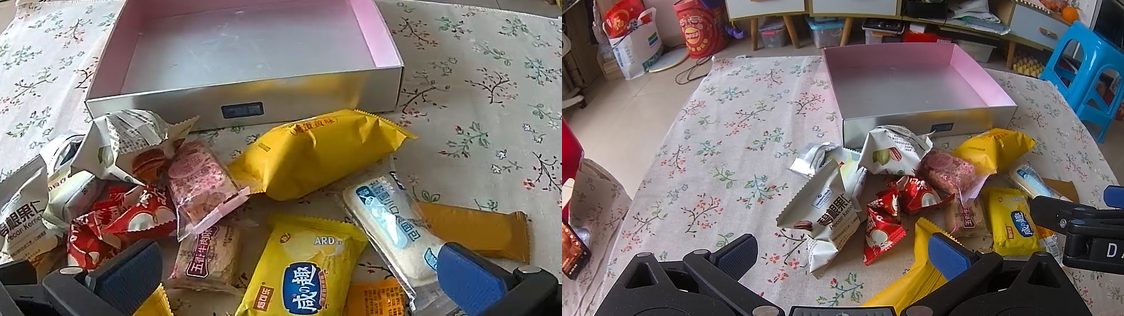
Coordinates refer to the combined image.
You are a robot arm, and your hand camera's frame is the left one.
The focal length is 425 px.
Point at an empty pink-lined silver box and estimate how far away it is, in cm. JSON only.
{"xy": [245, 42], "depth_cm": 40.9}
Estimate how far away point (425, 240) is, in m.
0.23
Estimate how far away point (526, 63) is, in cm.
39.6
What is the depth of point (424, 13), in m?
0.45
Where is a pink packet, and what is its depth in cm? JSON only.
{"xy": [200, 186], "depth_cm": 24.4}
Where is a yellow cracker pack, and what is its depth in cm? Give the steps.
Position in the image: (302, 287)
Endpoints: (254, 271), (347, 291)
Span in the image = sqrt((347 - 254)^2 + (291 - 271)^2) = 95 px
Actual span ≈ 5.2 cm
Depth = focal length * actual span / span in the image = 425 * 5.2 / 95 = 23.3 cm
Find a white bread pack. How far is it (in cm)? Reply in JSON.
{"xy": [388, 225], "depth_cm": 24.2}
